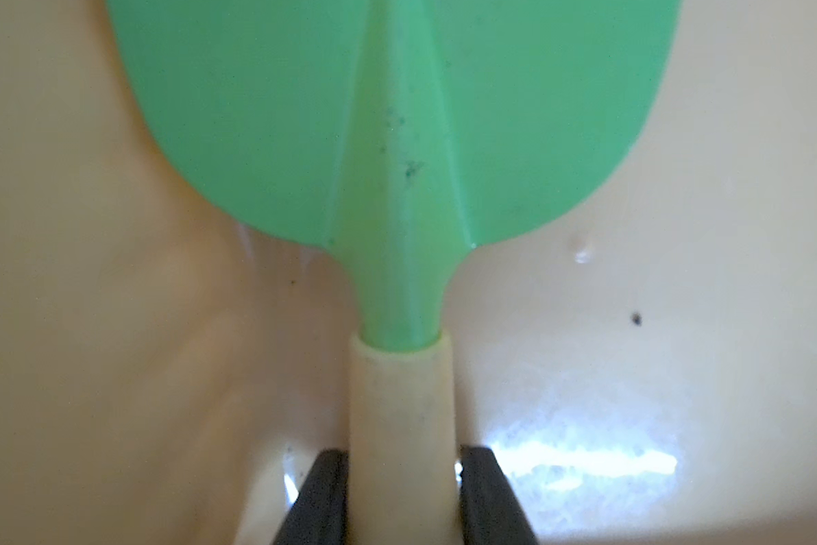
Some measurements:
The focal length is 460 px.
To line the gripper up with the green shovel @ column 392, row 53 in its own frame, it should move 2 millimetres to the left and 77 millimetres up.
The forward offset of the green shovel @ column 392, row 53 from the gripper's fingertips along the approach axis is 7 millimetres.
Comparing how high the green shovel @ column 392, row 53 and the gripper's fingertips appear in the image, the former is higher.
